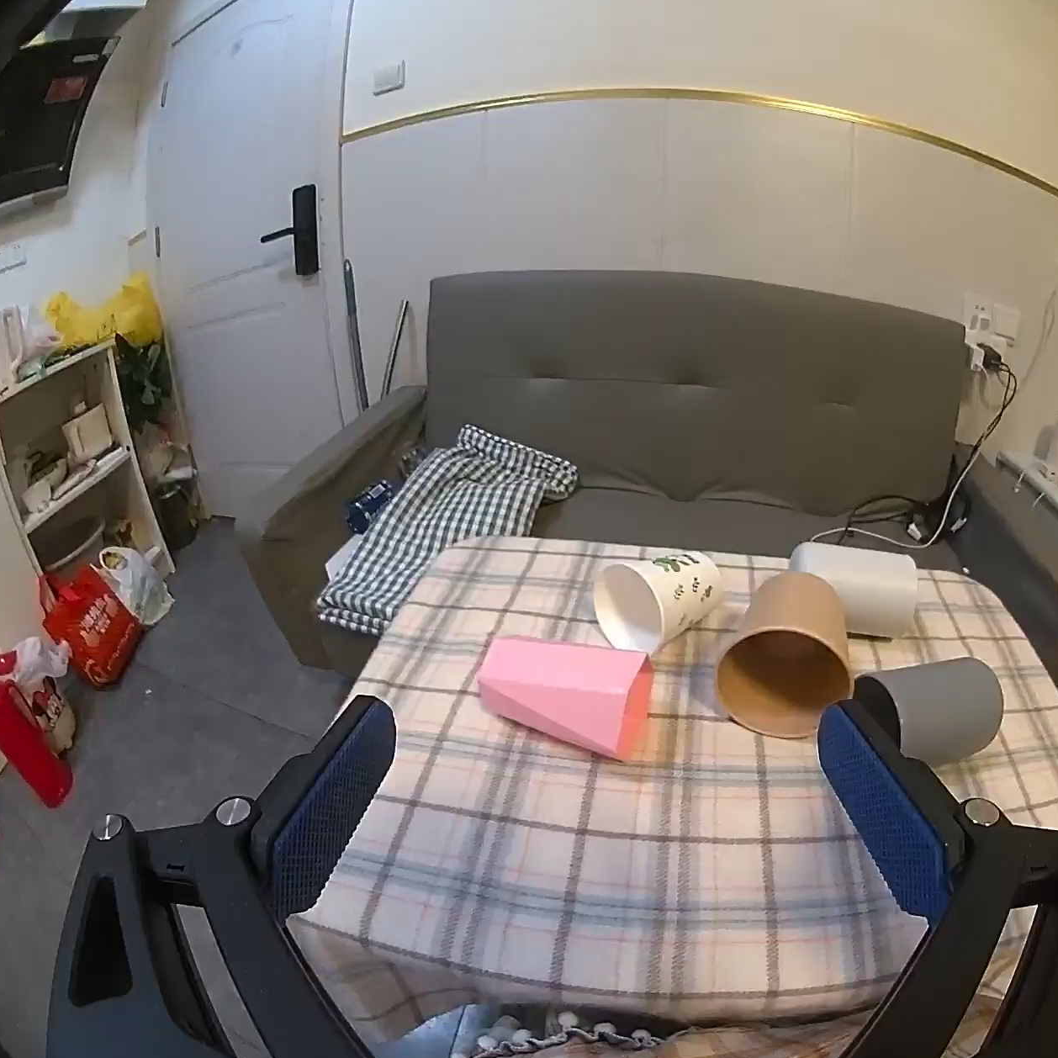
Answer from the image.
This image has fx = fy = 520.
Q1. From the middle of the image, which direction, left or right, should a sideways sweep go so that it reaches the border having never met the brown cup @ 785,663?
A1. left

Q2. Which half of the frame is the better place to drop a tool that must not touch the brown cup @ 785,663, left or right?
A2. left

